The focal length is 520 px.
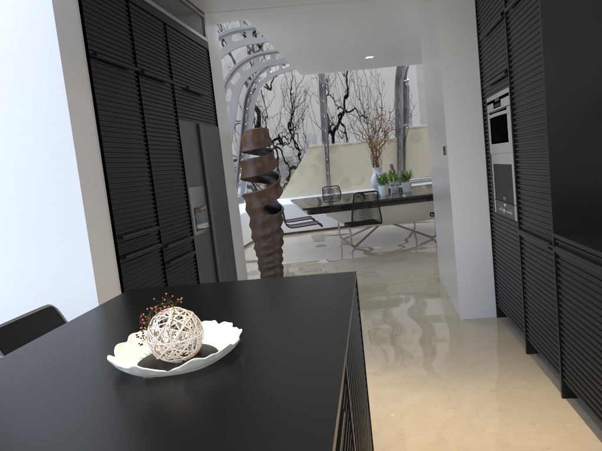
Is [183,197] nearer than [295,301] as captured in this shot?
No

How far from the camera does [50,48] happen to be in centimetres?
271

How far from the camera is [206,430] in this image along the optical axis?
937mm

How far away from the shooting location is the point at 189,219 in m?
4.24

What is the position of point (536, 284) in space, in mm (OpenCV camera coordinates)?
(1329, 333, 2943)

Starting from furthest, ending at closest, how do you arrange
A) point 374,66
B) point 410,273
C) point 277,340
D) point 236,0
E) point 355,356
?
1. point 374,66
2. point 410,273
3. point 236,0
4. point 355,356
5. point 277,340

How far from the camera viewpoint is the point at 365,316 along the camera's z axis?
443cm

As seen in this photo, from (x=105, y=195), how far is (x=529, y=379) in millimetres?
2628

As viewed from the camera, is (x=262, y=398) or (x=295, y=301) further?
(x=295, y=301)

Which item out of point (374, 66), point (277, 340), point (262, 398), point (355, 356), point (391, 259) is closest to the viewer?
point (262, 398)

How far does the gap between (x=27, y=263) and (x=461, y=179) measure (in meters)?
2.99

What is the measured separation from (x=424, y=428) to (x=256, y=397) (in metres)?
1.73

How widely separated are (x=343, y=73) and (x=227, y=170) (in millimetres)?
5501

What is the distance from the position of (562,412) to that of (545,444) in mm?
328

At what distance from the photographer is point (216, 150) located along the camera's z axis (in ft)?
16.5

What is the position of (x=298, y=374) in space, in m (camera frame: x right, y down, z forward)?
(0.00, 0.33, 1.15)

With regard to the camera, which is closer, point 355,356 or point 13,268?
point 355,356

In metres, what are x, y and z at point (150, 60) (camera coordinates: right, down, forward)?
(-1.09, -1.20, 3.78)

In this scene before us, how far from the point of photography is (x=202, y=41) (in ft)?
16.2

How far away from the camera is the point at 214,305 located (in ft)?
6.07

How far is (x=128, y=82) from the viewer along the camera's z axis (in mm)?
3415

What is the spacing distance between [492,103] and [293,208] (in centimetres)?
716

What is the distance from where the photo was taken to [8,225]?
2.88 metres
